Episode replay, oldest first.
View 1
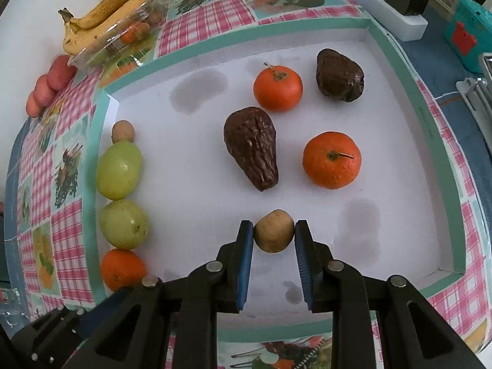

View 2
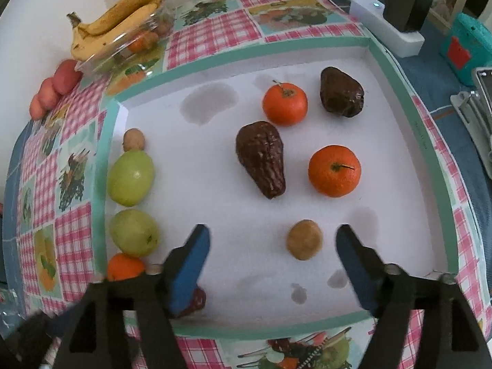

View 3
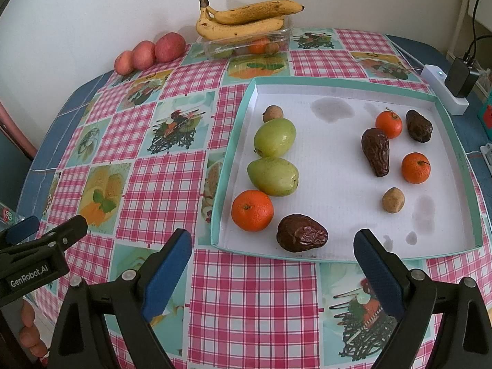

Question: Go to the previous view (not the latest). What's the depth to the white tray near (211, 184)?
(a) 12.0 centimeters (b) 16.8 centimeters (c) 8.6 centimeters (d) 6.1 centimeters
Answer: b

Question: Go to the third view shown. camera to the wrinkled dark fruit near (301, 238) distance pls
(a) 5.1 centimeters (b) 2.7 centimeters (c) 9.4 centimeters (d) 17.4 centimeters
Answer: d

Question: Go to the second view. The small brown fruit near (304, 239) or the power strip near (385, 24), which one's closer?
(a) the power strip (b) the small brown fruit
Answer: b

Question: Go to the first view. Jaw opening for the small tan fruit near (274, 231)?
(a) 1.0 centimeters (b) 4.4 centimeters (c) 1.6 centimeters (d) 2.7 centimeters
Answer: d

